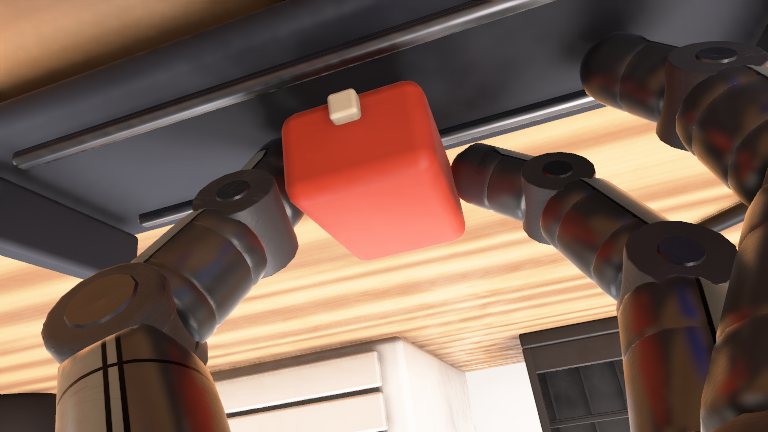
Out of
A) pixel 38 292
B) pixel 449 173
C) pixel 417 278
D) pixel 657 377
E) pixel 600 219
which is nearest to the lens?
pixel 657 377

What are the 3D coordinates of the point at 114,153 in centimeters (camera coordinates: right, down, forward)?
(-7.2, -1.7, 13.2)

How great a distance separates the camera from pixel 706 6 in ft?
0.37

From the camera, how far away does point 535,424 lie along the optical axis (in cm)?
122.8

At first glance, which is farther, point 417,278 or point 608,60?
point 417,278

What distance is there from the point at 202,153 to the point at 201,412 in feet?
0.29

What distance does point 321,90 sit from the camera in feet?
0.40

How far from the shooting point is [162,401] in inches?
2.57

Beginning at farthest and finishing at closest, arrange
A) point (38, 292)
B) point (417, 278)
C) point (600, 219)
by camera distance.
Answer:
point (417, 278)
point (38, 292)
point (600, 219)

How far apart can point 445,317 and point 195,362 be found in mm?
391

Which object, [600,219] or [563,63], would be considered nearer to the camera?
[600,219]

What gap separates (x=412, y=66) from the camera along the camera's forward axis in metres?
0.12

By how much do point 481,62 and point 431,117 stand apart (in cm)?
2.7

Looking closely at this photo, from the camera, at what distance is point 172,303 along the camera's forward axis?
3.36 inches

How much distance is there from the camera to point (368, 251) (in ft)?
0.42

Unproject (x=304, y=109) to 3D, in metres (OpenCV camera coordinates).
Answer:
(-0.020, -0.027, 0.126)

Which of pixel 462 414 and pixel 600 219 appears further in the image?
pixel 462 414

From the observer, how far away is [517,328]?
0.57 metres

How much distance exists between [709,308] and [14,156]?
0.503 feet

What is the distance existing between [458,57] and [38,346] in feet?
1.20

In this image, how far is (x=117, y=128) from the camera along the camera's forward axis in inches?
4.66

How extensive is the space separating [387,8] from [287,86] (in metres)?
0.03

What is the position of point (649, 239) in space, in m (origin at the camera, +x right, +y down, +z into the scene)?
(0.048, 0.004, 0.089)
